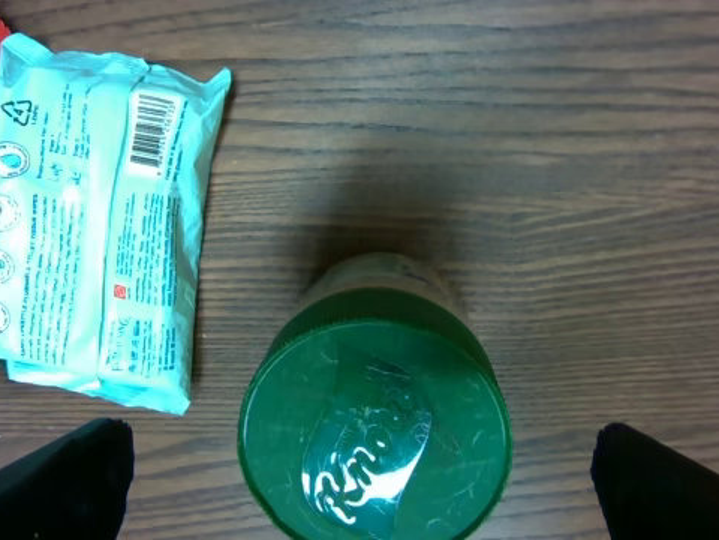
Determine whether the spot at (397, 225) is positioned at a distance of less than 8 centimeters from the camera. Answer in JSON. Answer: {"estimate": false}
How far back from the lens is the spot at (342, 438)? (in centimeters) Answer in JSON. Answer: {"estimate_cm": 11.4}
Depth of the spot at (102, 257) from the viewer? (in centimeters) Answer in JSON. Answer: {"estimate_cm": 17.4}
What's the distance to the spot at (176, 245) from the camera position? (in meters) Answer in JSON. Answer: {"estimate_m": 0.177}
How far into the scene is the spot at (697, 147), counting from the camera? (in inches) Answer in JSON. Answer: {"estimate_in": 6.8}
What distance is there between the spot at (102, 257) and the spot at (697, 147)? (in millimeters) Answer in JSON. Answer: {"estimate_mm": 218}
